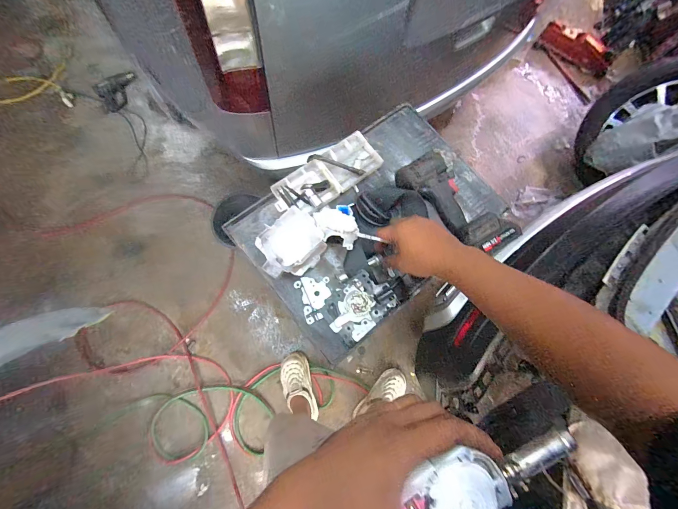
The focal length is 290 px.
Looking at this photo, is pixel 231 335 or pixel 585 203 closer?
pixel 585 203

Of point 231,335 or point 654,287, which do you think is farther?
point 231,335

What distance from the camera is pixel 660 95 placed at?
1.221m

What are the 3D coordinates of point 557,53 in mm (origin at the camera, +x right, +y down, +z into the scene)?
(1315, -1210, 1763)

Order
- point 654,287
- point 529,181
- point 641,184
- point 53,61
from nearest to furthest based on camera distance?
point 654,287 → point 641,184 → point 529,181 → point 53,61

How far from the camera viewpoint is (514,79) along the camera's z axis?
1743 millimetres

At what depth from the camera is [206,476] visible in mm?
1159

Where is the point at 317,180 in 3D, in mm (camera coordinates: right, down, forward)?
(-43, -147, 582)

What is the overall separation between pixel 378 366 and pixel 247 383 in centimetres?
58.0

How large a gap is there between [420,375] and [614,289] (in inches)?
28.45

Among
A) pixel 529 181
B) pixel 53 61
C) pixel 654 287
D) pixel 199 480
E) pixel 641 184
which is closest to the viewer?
pixel 654 287

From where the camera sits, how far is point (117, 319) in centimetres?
125.1

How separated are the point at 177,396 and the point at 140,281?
61.9 cm

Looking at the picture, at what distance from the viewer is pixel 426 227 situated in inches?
17.31

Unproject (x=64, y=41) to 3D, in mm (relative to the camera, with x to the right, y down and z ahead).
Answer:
(-1725, -1338, 1835)

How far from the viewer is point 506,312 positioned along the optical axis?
0.365 m

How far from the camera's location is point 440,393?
107.4 centimetres

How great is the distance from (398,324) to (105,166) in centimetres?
184.9

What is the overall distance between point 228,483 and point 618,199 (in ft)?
5.731

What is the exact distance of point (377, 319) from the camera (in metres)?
0.451

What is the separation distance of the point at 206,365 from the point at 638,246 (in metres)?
1.562

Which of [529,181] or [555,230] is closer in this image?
[555,230]

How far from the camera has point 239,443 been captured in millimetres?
1202
